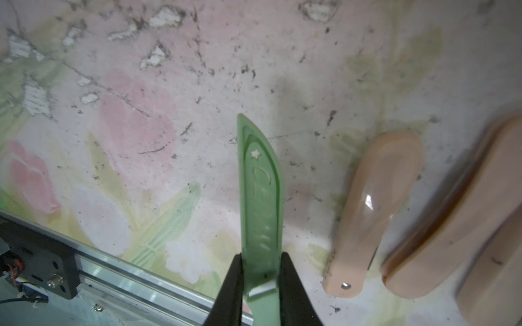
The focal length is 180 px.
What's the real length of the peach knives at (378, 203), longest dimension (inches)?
3.9

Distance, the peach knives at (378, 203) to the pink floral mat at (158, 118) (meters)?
0.127

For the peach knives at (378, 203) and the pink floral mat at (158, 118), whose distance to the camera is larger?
pink floral mat

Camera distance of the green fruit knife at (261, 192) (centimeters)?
8.0

